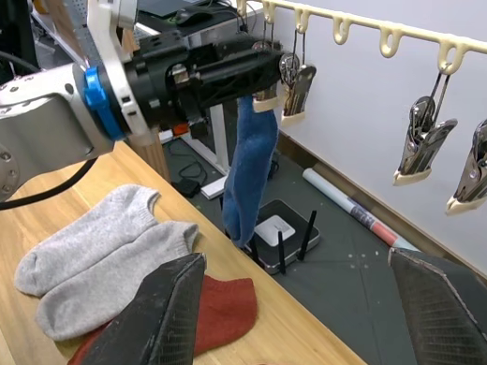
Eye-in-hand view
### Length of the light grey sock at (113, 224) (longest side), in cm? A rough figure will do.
19 centimetres.

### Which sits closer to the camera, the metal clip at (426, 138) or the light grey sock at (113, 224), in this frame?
The metal clip.

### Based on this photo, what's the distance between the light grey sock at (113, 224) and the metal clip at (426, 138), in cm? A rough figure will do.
37 centimetres.

